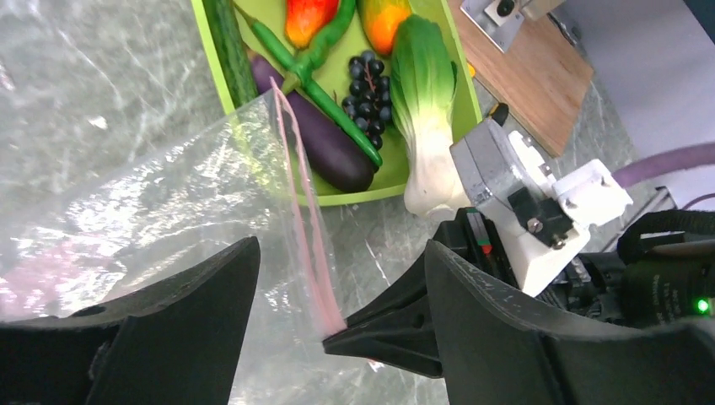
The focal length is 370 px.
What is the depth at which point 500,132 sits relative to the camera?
15.7 cm

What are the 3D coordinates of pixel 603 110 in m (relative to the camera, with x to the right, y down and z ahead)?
(0.461, -0.177, 0.673)

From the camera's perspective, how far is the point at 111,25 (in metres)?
0.344

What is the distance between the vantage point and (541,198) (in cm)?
14.0

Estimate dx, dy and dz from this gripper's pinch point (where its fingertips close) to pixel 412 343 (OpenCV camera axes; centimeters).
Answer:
(4.0, 6.6, 6.8)

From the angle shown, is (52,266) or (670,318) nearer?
(670,318)

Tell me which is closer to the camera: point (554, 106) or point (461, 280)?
point (461, 280)

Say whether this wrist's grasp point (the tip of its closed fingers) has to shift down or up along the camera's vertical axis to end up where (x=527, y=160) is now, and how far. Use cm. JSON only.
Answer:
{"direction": "up", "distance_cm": 3.5}

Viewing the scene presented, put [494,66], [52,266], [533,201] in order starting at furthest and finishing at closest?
1. [494,66]
2. [52,266]
3. [533,201]

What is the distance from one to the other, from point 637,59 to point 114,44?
79.7 cm

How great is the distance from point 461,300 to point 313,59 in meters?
0.333

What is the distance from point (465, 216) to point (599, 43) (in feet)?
2.256

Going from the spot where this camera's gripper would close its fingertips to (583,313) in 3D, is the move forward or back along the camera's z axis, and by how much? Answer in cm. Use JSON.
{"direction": "forward", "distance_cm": 3.9}

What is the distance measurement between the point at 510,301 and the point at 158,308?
79 mm

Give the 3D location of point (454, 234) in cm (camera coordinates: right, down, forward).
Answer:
(5.2, 1.6, 19.5)

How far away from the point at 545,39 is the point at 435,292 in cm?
65.1

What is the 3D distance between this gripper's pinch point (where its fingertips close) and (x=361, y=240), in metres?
0.262

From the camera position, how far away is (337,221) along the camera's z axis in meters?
0.403

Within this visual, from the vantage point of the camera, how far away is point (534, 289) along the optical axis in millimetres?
172

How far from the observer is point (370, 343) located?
22.8cm

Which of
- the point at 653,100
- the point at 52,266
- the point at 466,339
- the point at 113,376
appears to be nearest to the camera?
the point at 113,376

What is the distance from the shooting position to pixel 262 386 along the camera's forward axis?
33.8cm

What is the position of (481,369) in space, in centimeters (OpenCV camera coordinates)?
(2.9, 3.8, 8.4)

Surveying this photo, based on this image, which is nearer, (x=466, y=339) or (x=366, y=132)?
(x=466, y=339)

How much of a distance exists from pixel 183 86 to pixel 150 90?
0.030 metres

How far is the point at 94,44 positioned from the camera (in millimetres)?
334

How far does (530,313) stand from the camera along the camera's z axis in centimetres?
7.6
